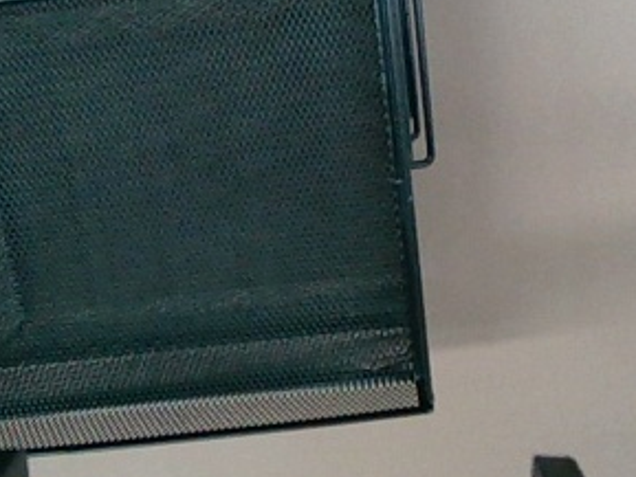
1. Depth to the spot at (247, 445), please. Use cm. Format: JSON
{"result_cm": 56.3}
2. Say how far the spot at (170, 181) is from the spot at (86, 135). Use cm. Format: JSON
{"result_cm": 5.5}
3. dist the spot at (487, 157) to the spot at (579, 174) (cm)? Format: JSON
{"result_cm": 5.6}
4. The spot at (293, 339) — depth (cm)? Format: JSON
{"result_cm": 46.8}
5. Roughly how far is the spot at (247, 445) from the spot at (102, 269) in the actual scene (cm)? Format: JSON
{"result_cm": 14.8}
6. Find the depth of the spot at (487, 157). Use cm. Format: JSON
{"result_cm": 49.9}
